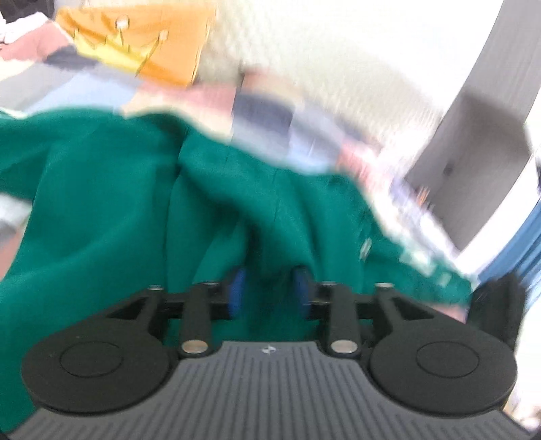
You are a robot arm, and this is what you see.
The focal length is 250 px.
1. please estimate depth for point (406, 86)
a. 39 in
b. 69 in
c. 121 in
a.
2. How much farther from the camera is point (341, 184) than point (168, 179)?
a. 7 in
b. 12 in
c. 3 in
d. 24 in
a.
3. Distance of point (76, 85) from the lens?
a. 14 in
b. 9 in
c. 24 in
a.
